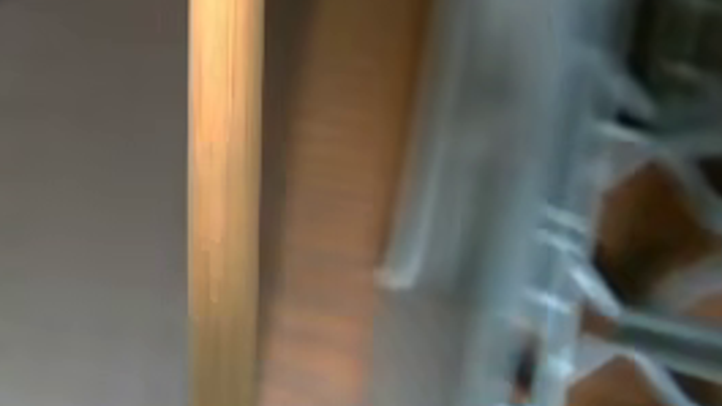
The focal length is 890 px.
Which one's nearer, pixel (505, 66) or pixel (290, 1)? Answer in JSON.
Answer:
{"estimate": "pixel (505, 66)"}
Which one's nearer, pixel (480, 118) or pixel (366, 309)? Answer in JSON.
Answer:
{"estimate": "pixel (480, 118)"}
How far off is pixel (399, 317) from whoever took this picture? (in cm) Roughly is fine. Answer in JSON.
Answer:
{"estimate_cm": 23}
Please report the distance between the lens and pixel (617, 9). (in cm) Roughly is fine. Answer in JSON.
Answer:
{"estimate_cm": 26}
Distance from pixel (617, 9) to pixel (366, 309)? (in cm) Roughly is fine. Answer in JSON.
Answer:
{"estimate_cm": 10}
How much distance separates the camera from pixel (178, 107)? (in cm) Roughly is fine. Answer in JSON.
Answer:
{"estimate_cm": 25}
dist pixel (505, 66) to pixel (178, 107)? (in cm) Roughly is fine. Answer in JSON.
Answer:
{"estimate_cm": 10}
